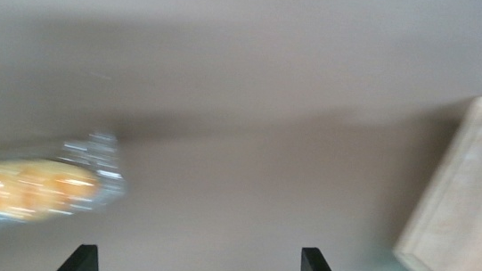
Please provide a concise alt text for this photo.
A blurred view of a plain grey surface with a clear-wrapped item at the left, a pale object at the right, and two dark gripper tips at the bottom.
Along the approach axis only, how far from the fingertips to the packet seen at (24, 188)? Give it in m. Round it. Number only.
0.19
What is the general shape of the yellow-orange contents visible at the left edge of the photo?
Rounded and elongated
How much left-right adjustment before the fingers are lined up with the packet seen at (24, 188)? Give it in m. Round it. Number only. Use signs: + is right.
-0.20
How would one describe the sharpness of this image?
Blurry overall
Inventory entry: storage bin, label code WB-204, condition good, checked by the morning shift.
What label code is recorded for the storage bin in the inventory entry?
The label code recorded for the storage bin is WB-204.
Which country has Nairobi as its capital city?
Kenya
